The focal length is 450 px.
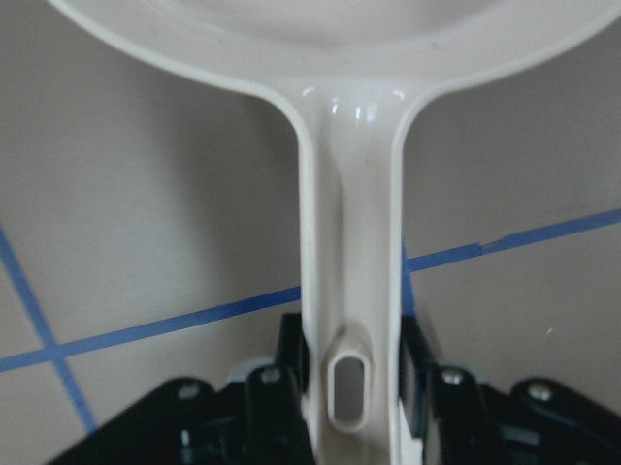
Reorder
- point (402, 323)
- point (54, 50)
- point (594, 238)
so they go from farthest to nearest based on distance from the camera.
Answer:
1. point (594, 238)
2. point (54, 50)
3. point (402, 323)

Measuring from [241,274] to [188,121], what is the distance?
3.88 inches

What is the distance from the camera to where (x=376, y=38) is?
169mm

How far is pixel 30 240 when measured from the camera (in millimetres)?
269

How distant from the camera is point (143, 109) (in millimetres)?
256

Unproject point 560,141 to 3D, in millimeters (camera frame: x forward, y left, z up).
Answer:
(283, -155, 57)

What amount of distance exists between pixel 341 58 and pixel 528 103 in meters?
0.167

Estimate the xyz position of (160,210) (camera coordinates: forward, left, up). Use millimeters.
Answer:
(271, 93, 13)

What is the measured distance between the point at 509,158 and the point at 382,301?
18.3 cm

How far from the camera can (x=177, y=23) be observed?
0.520 ft

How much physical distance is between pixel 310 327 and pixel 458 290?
0.185 metres

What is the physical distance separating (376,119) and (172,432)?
0.107 m

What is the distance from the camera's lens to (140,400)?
9.7 centimetres

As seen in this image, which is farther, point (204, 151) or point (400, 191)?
point (204, 151)

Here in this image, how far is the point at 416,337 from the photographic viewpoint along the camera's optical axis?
132 mm

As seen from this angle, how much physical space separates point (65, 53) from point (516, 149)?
10.64 inches

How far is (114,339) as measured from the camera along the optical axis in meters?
0.290

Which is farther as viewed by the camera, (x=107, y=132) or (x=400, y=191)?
(x=107, y=132)

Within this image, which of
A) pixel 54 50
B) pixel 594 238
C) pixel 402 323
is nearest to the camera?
pixel 402 323

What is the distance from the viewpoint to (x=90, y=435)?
8.8cm

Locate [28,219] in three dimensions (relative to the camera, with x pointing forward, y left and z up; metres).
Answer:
(0.266, 0.170, 0.007)

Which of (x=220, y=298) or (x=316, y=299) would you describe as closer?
(x=316, y=299)

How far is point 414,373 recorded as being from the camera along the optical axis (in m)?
0.118
